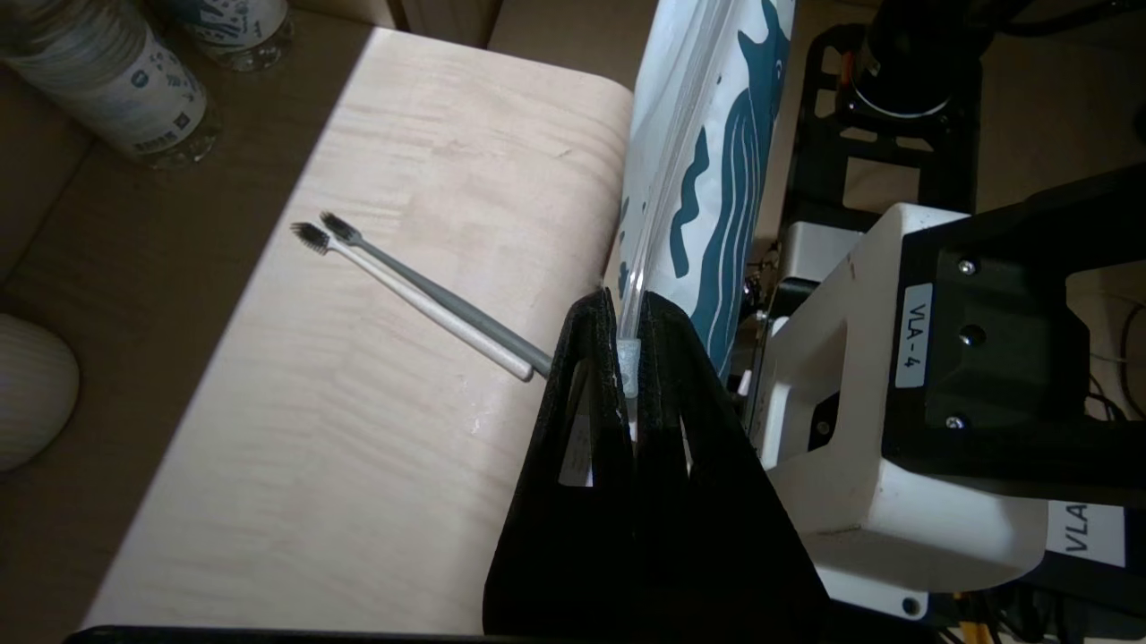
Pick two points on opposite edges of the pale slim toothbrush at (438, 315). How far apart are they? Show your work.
Physical size ≈ 17.7 cm
Edges: (293, 224), (531, 374)
Size in the image = √((531 - 293)² + (374 - 224)²) = 281 px
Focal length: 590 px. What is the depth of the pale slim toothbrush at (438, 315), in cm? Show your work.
Depth = focal length × physical size / size in the image = 590 × 17.7 / 281 = 37.2 cm
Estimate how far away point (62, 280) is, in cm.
36.7
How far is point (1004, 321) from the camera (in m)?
0.200
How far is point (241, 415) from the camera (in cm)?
33.9
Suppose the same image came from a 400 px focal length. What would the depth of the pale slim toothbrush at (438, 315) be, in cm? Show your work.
Depth = focal length × physical size / size in the image = 400 × 17.7 / 281 = 25.2 cm
